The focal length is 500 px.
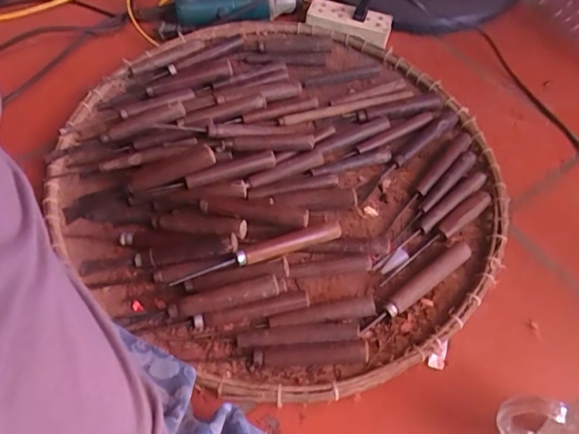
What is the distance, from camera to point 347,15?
0.70 metres

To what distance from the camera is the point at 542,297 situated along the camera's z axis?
20.82 inches

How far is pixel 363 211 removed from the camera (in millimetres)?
577

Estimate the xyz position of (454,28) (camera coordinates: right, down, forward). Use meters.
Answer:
(0.221, -0.253, 0.674)

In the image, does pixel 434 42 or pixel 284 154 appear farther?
pixel 434 42

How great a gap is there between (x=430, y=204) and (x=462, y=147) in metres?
0.09

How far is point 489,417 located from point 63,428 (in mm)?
400

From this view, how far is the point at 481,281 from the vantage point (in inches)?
20.05

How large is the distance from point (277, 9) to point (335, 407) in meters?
0.54

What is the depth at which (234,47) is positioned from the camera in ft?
2.24

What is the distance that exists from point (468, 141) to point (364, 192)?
0.489 feet

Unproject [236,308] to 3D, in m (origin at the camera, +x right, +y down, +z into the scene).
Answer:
(-0.051, 0.088, 0.483)

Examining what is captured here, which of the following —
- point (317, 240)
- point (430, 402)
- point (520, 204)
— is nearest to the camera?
point (430, 402)

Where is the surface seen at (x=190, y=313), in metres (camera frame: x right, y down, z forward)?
(-0.095, 0.093, 0.483)

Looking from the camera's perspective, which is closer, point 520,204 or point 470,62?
point 520,204

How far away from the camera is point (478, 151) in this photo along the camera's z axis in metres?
0.61

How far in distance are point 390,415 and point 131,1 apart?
0.64m

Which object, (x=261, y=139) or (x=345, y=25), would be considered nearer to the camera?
(x=261, y=139)

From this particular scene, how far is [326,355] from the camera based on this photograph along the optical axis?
1.524ft

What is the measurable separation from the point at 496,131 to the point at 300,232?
0.31 metres

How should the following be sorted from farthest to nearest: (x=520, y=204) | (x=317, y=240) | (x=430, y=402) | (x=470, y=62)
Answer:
(x=470, y=62)
(x=520, y=204)
(x=317, y=240)
(x=430, y=402)

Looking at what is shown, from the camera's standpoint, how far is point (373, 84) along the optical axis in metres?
0.68

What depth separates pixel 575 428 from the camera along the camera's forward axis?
36.4 cm
